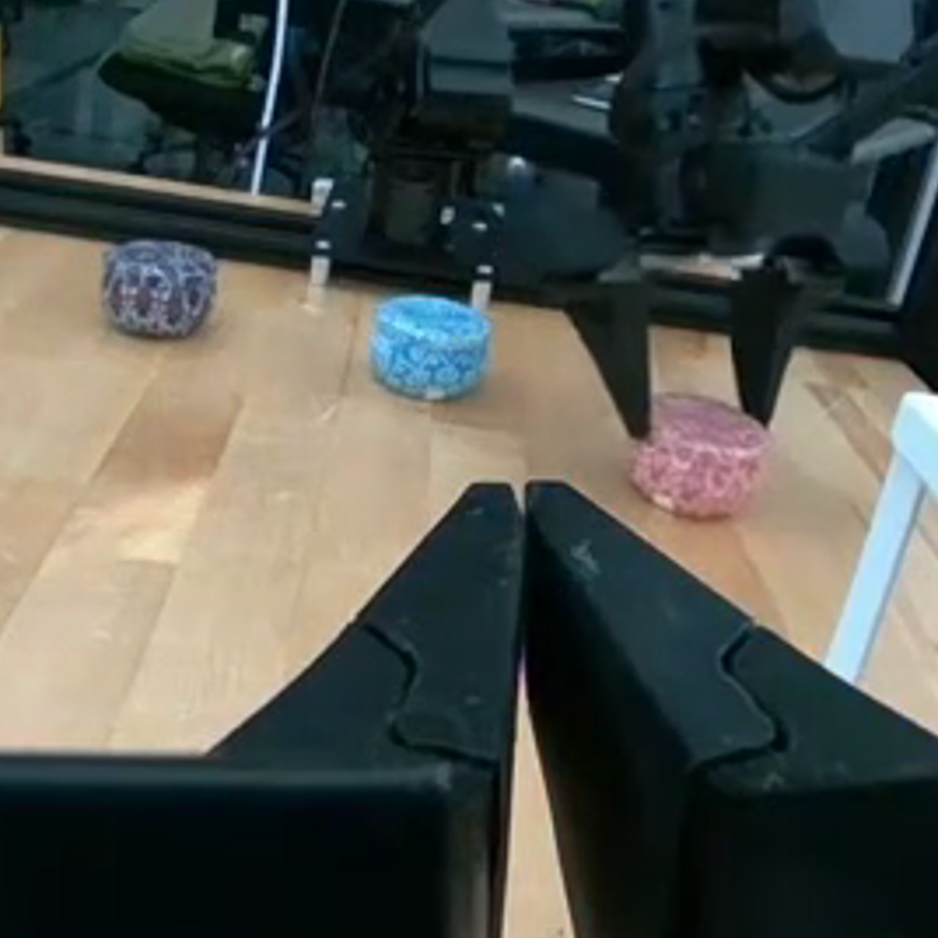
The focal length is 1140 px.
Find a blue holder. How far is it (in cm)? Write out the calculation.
Location: (432, 334)
Edges: (372, 348), (488, 348)
Apparent span = 488 - 372 = 116 px
Actual span ≈ 6.1 cm
Depth = focal length × actual span / apparent span = 1140 × 6.1 / 116 = 59.9 cm
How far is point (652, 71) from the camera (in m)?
0.513
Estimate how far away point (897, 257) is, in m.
0.799
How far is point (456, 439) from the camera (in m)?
0.567
